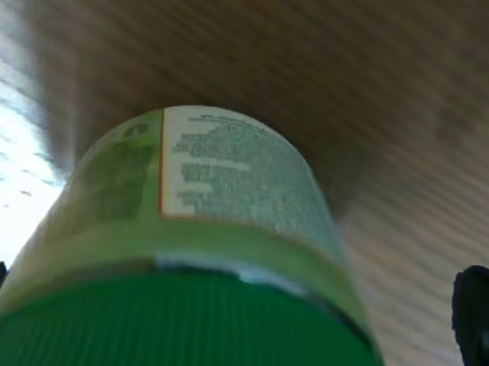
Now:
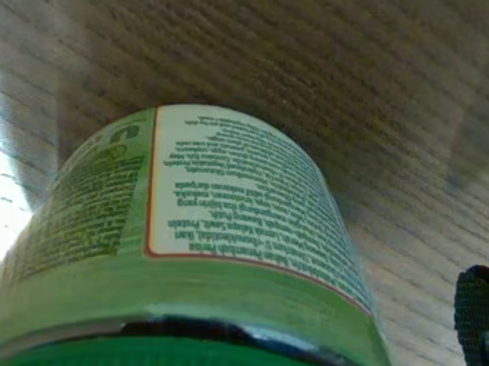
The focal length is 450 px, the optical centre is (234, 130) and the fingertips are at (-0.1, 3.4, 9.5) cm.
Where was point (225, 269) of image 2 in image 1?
[224, 228]
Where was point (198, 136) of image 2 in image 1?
[200, 129]
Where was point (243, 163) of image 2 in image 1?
[239, 151]
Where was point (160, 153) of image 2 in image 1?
[168, 143]
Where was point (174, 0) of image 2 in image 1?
[179, 15]
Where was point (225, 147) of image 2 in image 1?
[224, 138]
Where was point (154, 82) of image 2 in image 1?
[161, 86]
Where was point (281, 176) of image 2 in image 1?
[271, 162]
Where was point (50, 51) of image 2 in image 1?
[68, 60]
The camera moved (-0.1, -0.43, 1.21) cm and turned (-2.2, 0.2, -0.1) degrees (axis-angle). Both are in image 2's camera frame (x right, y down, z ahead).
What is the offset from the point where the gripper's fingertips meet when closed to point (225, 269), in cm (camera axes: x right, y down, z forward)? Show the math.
Same point in image 1: (224, 228)
Lens distortion: small
Corrected for the turn = (224, 228) rotated by (2.2, -0.2, 0.1) degrees = (222, 210)
Parallax in y = 210 − 269 = -59 px
Pixels from centre = 210 − 130 = 80 px
Depth = (focal length × move down − pixels from centre × move ahead) / parallax = (450 × (-0.43) − 80 × 1.21) / (-59) = (-193.5 − 96.8) / (-59) = -290.3 / (-59) = 4.9 cm
Right of the camera = (x − centre x) × depth / focal length = (225 − 234) × 4.9 / 450 = -0.1 cm
Down from the camera = (y − centre y) × depth / focal length = (269 − 130) × 4.9 / 450 = 1.5 cm
From the fingertips = (right, down, depth) − fingertips = (-0.1, 1.5, 4.9) − (-0.1, 3.4, 9.5) = (0.0, -1.9, -4.6) cm
Is that point where the fingertips would close? no
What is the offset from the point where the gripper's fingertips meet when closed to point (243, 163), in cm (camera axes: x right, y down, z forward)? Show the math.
Same point in image 1: (239, 151)
Lens distortion: small
Corrected for the turn = (239, 151) rotated by (2.2, -0.2, 0.1) degrees = (237, 134)
Parallax in y = 134 − 163 = -29 px
Pixels from centre = 134 − 130 = 4 px
Depth = (focal length × move down − pixels from centre × move ahead) / parallax = (450 × (-0.43) − 4 × 1.21) / (-29) = (-193.5 − 4.84) / (-29) = -198.34 / (-29) = 6.8 cm
Right of the camera = (x − centre x) × depth / focal length = (243 − 234) × 6.8 / 450 = 0.1 cm
Down from the camera = (y − centre y) × depth / focal length = (163 − 130) × 6.8 / 450 = 0.5 cm
From the fingertips = (right, down, depth) − fingertips = (0.1, 0.5, 6.8) − (-0.1, 3.4, 9.5) = (0.2, -2.9, -2.7) cm
Is that point where the fingertips would close? no
